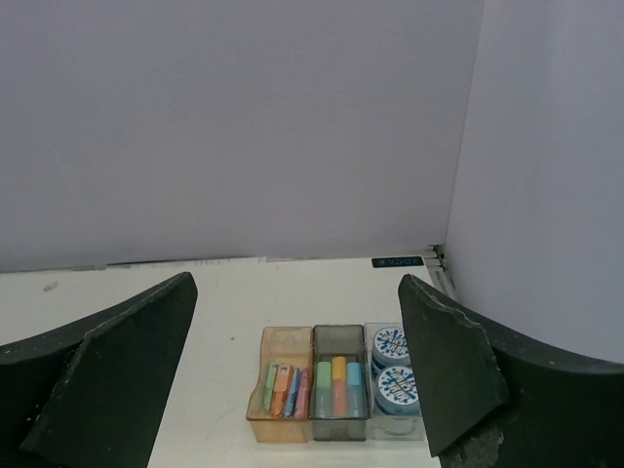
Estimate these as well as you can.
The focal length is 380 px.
[request] Now determine: the spot at pixel <418, 440> or the spot at pixel <17, 224>, which is farther from the camera?
[reply] spot at pixel <17, 224>
[request] Estimate the distance between the camera and the spot at pixel <592, 352>. Answer in cm. Digits only.
[reply] 39.7
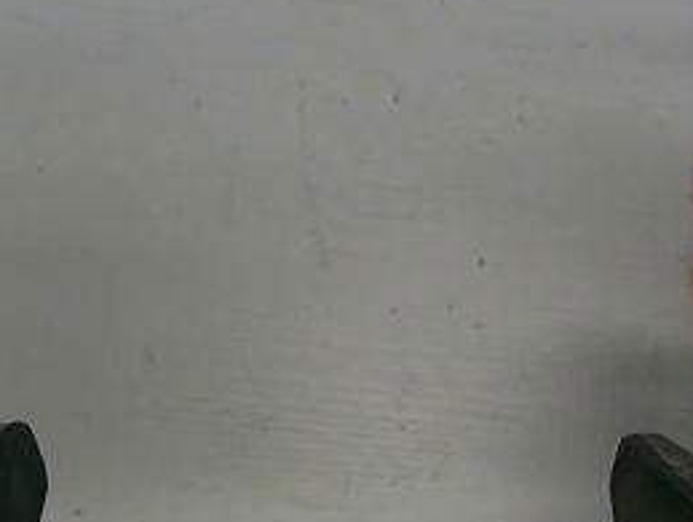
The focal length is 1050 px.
[request] Estimate the distance between the camera and the spot at pixel <33, 151>. Answer in cm. Digits only.
[reply] 33.9
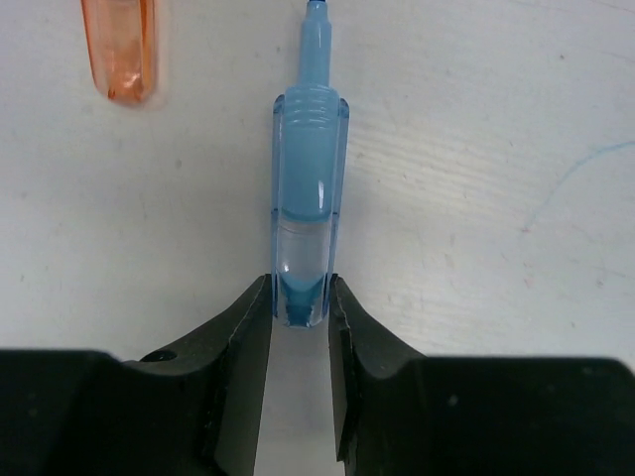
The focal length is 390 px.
[request] Estimate the distance between the camera and the spot at pixel <472, 314>. Answer in cm. Digits only.
[reply] 16.3
